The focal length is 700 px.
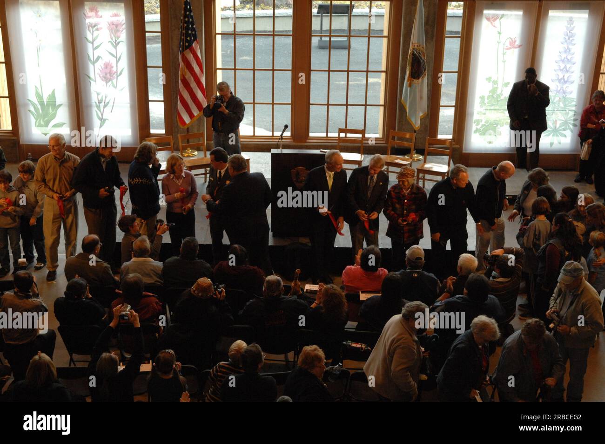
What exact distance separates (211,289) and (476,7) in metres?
7.32

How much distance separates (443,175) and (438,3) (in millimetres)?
2885

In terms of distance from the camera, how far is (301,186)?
7.98 metres

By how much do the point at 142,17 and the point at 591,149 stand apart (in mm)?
7061

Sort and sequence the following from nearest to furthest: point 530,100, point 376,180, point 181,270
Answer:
point 181,270 → point 376,180 → point 530,100

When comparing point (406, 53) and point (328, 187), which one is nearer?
point (328, 187)

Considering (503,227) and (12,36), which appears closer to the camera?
(503,227)

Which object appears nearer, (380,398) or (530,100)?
(380,398)

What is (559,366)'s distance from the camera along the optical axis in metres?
4.99

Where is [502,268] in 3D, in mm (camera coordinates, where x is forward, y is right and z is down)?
(5812, 1659, 382)

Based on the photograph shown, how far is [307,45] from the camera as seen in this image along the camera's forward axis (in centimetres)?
1098

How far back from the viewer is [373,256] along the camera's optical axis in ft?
19.5

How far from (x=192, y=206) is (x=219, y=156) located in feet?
2.10

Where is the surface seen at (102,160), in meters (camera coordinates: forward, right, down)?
(7.31, -2.09, -0.64)

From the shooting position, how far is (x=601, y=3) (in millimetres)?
10656

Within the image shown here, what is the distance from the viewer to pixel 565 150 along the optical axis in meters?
11.4

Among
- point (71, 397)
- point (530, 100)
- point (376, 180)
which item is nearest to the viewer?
point (71, 397)

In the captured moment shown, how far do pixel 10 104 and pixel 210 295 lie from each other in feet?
24.2

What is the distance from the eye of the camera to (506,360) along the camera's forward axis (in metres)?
4.99

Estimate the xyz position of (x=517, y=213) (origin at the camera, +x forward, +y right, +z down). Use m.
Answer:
(7.49, 2.30, -0.09)

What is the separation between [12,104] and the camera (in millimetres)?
11109

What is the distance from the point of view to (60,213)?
748cm

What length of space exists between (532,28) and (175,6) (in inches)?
215
